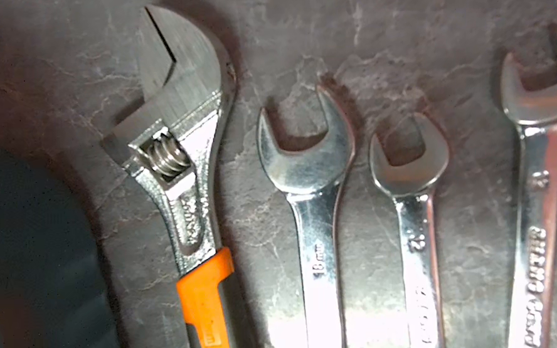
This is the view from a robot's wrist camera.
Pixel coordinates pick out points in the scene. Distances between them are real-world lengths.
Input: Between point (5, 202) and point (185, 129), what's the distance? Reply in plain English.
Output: Close to 5.9 centimetres.
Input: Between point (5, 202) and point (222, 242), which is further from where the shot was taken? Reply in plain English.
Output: Point (222, 242), by depth.
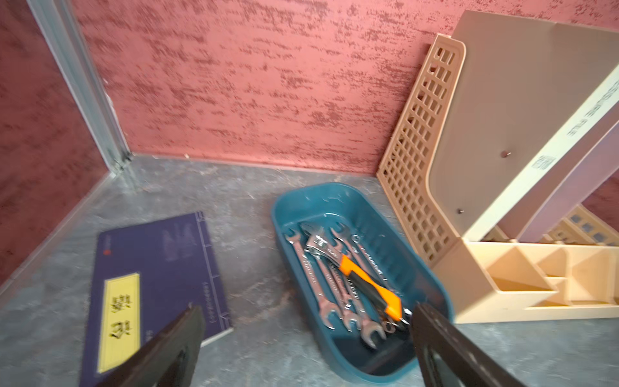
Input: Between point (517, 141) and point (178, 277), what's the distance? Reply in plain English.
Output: Close to 42.3 centimetres.
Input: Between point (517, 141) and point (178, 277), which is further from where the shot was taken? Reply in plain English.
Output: Point (178, 277), by depth.
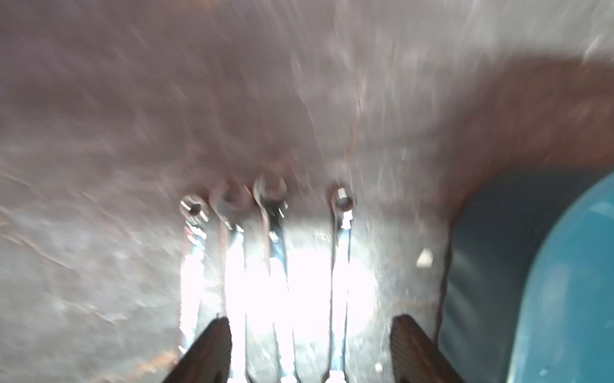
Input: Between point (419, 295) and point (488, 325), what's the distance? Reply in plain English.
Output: Close to 5.4 centimetres.
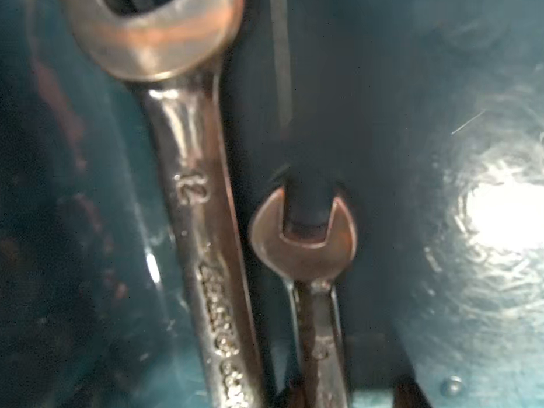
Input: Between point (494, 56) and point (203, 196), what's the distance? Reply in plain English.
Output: Close to 5.4 centimetres.
